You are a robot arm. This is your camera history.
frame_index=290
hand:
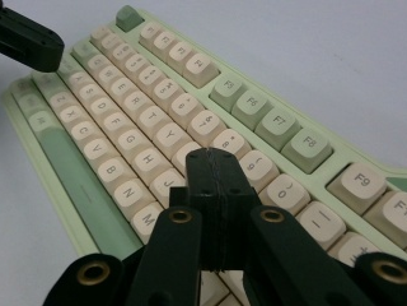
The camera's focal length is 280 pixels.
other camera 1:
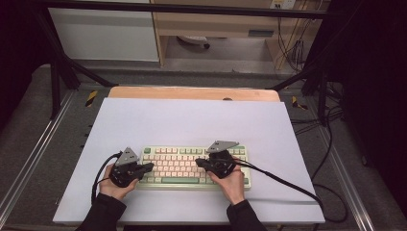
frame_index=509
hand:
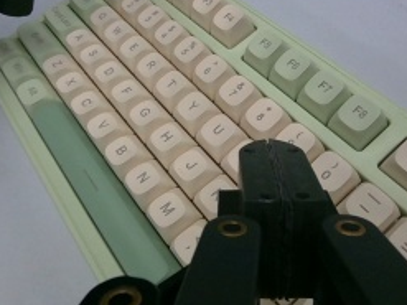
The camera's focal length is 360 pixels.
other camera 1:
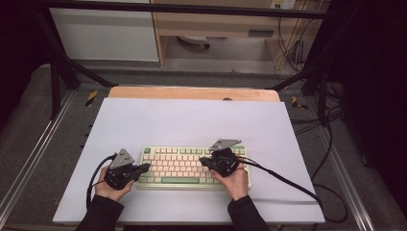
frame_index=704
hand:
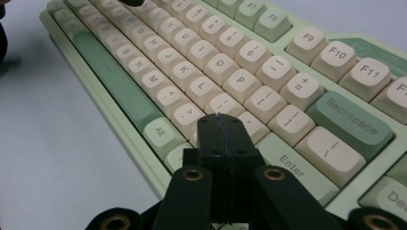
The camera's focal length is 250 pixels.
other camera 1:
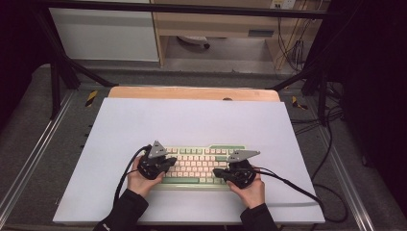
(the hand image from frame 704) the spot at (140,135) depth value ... 15.0 centimeters
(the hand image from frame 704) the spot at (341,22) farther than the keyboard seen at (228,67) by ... 4.8 centimeters
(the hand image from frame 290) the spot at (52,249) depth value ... 15.8 centimeters
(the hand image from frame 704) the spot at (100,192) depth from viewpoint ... 15.7 centimeters
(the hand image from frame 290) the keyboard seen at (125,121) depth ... 16.9 centimeters
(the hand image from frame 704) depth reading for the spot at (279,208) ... 5.5 centimeters
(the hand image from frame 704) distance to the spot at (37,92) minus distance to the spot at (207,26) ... 4.1 centimeters
